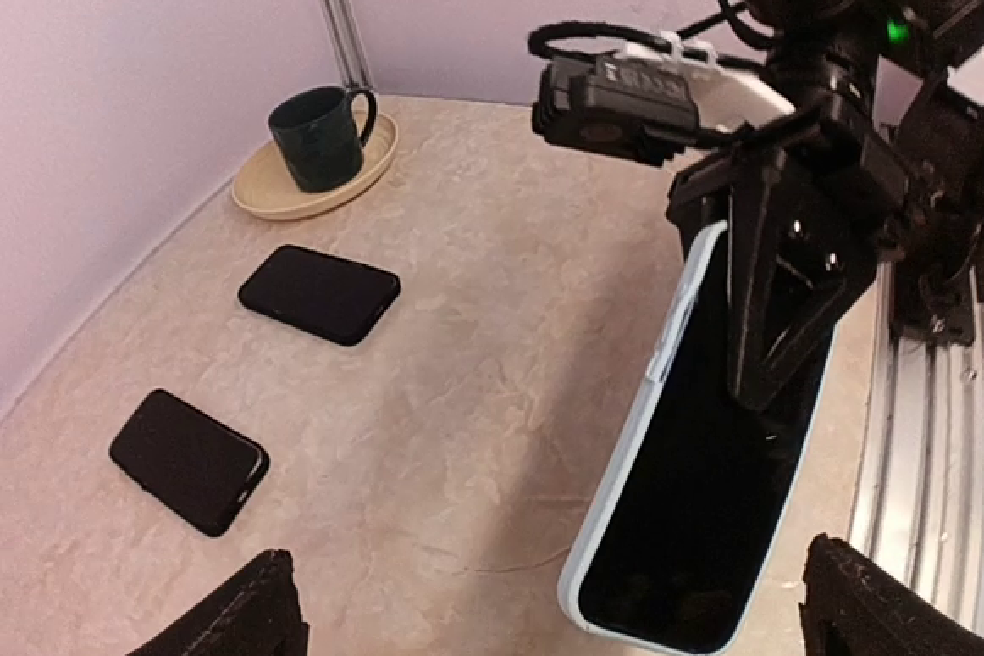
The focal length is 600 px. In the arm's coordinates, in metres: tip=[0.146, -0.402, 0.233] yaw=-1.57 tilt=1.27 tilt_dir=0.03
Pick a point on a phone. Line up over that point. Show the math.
Phone: at (200, 466)
Where the gripper would land: below the image
Offset right in the image ≈ -0.268 m
Offset up in the image ≈ 0.148 m
Image right, in the arm's axes = (cos(yaw), sin(yaw)) = (cos(-1.57), sin(-1.57)) = (0.001, -1.000)
Image up, in the arm's axes = (-sin(yaw), cos(yaw)) = (1.000, 0.001)
Move = offset right × image right + offset up × image up = -0.268 × (0.001, -1.000) + 0.148 × (1.000, 0.001) = (0.148, 0.268) m
New position = tip + move = (0.146, -0.402) + (0.148, 0.268) = (0.294, -0.134) m
Distance to move = √(0.148² + 0.268²) = 0.306 m
Lined up before moving (within 0.02 m)? 0.306 ≥ 0.02, so no
